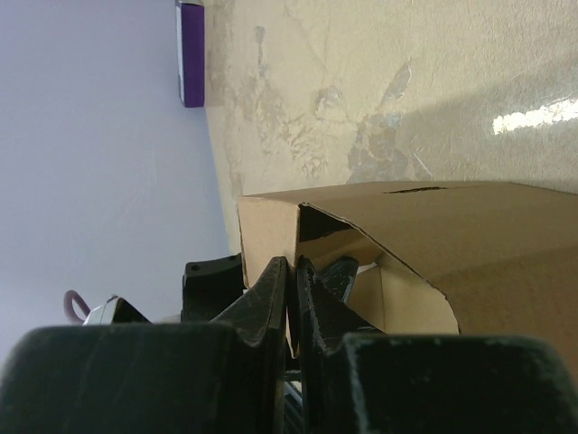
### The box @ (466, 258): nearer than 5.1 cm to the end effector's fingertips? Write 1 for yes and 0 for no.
0

